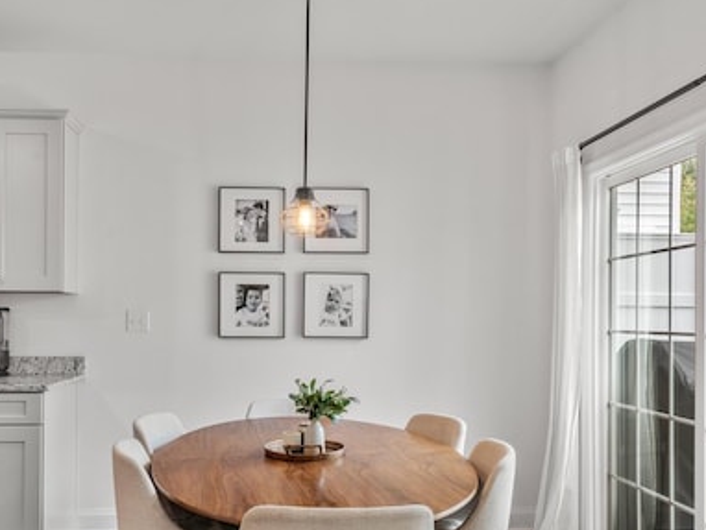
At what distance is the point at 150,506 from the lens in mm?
1998

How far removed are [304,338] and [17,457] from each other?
5.52 feet

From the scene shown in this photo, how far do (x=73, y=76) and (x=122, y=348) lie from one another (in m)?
1.62

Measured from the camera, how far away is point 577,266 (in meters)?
3.77

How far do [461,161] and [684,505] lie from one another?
7.27 ft

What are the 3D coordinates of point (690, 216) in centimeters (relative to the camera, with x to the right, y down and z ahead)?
(143, -20, 308)

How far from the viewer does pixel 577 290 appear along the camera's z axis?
148 inches

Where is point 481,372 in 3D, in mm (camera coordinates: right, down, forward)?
(769, 653, 4208)

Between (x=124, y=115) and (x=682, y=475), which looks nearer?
(x=682, y=475)

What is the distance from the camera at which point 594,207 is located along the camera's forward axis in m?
3.78

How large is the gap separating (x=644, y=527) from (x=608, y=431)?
0.51 meters

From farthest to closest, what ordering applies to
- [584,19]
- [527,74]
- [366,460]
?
[527,74]
[584,19]
[366,460]

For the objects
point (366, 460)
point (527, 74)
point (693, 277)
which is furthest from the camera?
point (527, 74)

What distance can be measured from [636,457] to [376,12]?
2.55 metres

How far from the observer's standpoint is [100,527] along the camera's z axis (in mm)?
3842

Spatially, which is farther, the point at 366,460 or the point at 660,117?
the point at 660,117

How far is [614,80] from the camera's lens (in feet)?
11.7

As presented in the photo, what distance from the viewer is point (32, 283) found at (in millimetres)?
3615

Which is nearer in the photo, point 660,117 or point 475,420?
point 660,117

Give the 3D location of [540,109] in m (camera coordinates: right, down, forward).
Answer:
(1.12, -0.93, 4.36)

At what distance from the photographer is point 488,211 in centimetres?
428

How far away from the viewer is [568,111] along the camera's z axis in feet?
13.5

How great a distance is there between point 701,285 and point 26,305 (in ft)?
11.3
